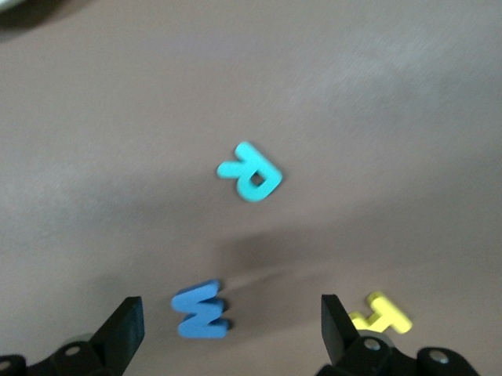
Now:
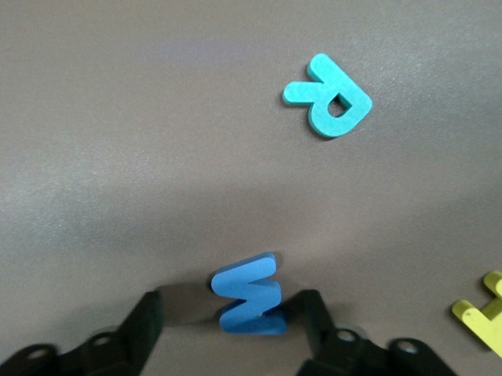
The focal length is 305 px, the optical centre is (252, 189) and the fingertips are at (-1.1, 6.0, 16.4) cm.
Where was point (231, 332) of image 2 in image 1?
[186, 336]
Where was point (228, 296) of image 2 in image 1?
[183, 311]
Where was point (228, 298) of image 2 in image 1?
[183, 313]
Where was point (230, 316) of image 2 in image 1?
[185, 325]
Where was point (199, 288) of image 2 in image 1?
[163, 305]
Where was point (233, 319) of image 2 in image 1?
[187, 327]
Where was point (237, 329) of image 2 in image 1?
[190, 334]
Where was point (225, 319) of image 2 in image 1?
[181, 327]
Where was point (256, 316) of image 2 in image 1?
[204, 325]
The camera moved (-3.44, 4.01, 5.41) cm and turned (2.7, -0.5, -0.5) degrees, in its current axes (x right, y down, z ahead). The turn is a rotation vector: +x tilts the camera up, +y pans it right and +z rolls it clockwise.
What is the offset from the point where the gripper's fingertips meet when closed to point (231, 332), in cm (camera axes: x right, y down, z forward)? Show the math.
Same point in image 1: (186, 336)
Lens distortion: small
Without the rotation = (186, 336) rotated by (-2.7, 0.5, 0.5) degrees = (186, 353)
Disparity in x = 186 − 231 = -45 px
Pixels from centre = 186 − 252 = -66 px
Depth = (focal length × move right − pixels from centre × move ahead) ÷ disparity = (305 × (-3.44) − (-66) × 5.41) ÷ (-45) = (-1049.2 − (-357.06)) ÷ (-45) = -692.14 ÷ (-45) = 15.4 cm
Right of the camera = (x − centre x) × depth ÷ focal length = (231 − 252) × 15.4 ÷ 305 = -1.1 cm
Down from the camera = (y − centre y) × depth ÷ focal length = (332 − 189) × 15.4 ÷ 305 = 7.2 cm
Offset = (right, down, depth) − fingertips = (-1.1, 7.2, 15.4) − (-1.1, 6.0, 16.4) = (0.0, 1.2, -1.0) cm
Between the fingers? maybe
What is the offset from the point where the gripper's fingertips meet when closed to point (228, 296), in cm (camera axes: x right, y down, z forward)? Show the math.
Same point in image 1: (183, 311)
Lens distortion: small
Without the rotation = (183, 311) rotated by (-2.7, 0.5, 0.5) degrees = (183, 327)
Disparity in x = 183 − 228 = -45 px
Pixels from centre = 183 − 252 = -69 px
Depth = (focal length × move right − pixels from centre × move ahead) ÷ disparity = (305 × (-3.44) − (-69) × 5.41) ÷ (-45) = (-1049.2 − (-373.29)) ÷ (-45) = -675.91 ÷ (-45) = 15.0 cm
Right of the camera = (x − centre x) × depth ÷ focal length = (228 − 252) × 15.0 ÷ 305 = -1.2 cm
Down from the camera = (y − centre y) × depth ÷ focal length = (296 − 189) × 15.0 ÷ 305 = 5.3 cm
Offset = (right, down, depth) − fingertips = (-1.2, 5.3, 15.0) − (-1.1, 6.0, 16.4) = (-0.1, -0.7, -1.4) cm
Between the fingers? yes
